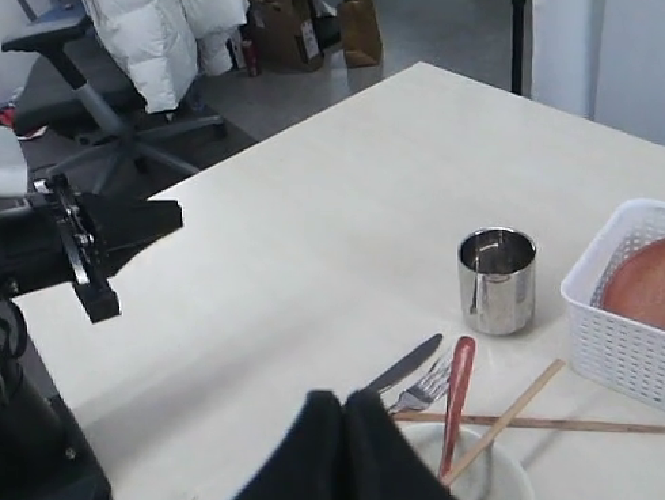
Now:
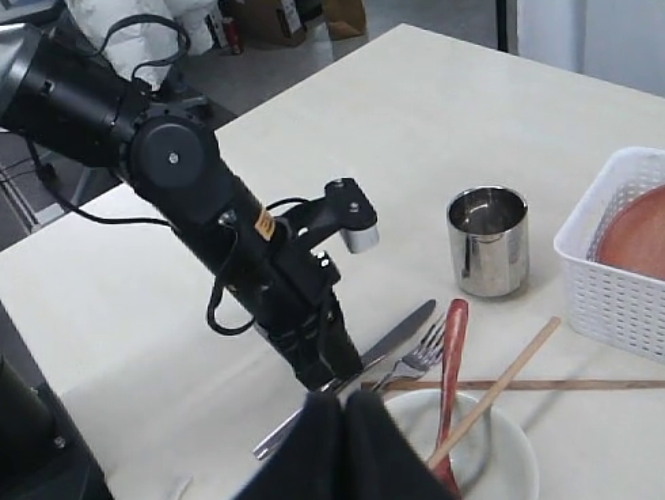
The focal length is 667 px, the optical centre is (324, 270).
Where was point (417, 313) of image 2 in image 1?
[423, 346]
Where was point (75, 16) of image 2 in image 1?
[100, 34]
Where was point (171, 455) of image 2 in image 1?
[177, 472]
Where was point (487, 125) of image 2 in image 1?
[499, 166]
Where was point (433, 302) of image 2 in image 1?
[440, 336]
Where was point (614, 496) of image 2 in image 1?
out of view
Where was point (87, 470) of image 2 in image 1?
[95, 482]
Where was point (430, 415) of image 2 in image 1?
[433, 448]
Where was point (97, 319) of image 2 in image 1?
[110, 333]
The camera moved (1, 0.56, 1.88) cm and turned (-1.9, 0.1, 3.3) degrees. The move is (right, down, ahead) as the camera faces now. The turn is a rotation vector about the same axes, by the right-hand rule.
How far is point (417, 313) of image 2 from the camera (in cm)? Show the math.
Same point in image 1: (423, 346)
Lens distortion: small
With the camera's turn undone = (423, 346) rotated by (1.9, -0.1, -3.3) degrees = (425, 318)
Shift in x = 425 − 417 = 8 px, too small to triangulate
Depth ≈ 60.2 cm
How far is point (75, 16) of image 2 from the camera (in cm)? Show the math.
Same point in image 1: (100, 34)
Lens distortion: small
With the camera's turn undone = (100, 34) rotated by (1.9, -0.1, -3.3) degrees = (82, 22)
Shift in x = 82 − 75 = 7 px, too small to triangulate
Depth ≈ 179.8 cm
